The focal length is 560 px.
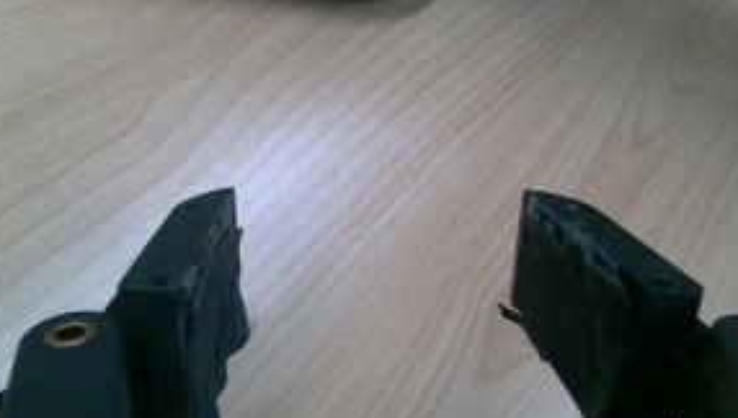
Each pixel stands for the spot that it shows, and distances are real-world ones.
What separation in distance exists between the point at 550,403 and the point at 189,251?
0.129 m

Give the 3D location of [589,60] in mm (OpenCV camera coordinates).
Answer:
(95, -64, 254)

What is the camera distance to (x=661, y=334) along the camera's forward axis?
7.5 centimetres

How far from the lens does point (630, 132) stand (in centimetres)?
23.9

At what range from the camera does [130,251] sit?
0.482 feet

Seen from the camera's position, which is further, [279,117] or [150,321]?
[279,117]

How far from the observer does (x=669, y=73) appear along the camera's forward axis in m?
0.268

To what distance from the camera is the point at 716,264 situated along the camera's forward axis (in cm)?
21.8

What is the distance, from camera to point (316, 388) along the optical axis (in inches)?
5.76

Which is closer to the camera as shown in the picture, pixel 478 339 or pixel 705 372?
pixel 705 372

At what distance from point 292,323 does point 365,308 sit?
0.87 inches

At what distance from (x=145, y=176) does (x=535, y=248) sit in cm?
11.3

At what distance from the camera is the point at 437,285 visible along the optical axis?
174 mm

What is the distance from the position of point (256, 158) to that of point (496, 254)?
83 mm

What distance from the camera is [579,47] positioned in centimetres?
25.6

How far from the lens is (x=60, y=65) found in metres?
0.167

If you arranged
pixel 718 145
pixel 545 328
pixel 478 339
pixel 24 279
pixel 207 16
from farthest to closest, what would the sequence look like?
pixel 718 145 → pixel 207 16 → pixel 478 339 → pixel 24 279 → pixel 545 328

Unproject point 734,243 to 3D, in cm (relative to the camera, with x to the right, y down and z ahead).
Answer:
(14.0, 1.4, 22.7)

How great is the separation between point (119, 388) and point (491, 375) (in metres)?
0.128

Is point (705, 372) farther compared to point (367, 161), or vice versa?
point (367, 161)

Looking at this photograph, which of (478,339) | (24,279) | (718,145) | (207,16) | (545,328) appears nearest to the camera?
(545,328)

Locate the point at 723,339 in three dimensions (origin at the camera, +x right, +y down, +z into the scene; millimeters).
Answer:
(43, 16, 70)
